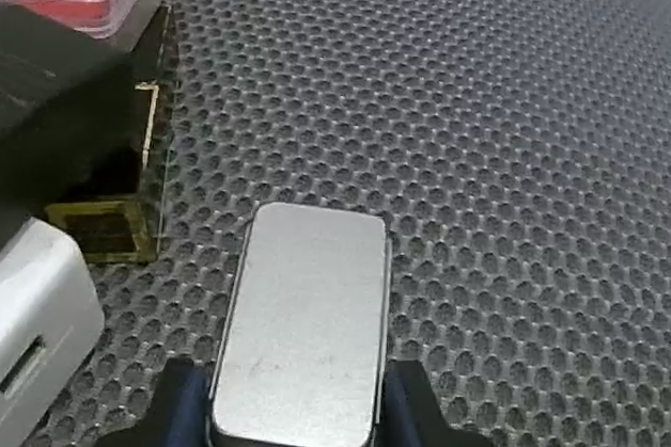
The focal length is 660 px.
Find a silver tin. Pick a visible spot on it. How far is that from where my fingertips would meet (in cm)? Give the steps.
Where the fingertips would meet: at (291, 379), depth ≈ 12.9 cm
Silver tin: at (303, 337), depth ≈ 12.9 cm
Ahead = object depth - fingertip depth = 12.9 - 12.9 = 0.0 cm
Right of the fingertips ≈ 0.2 cm
Down from the fingertips ≈ -0.9 cm
Distance = √(ahead² + right² + down²) = √(0.0² + 0.2² + (-0.9)²) = 0.9 cm
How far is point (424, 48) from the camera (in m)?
0.20
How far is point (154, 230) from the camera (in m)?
0.15
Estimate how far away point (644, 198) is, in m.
0.16
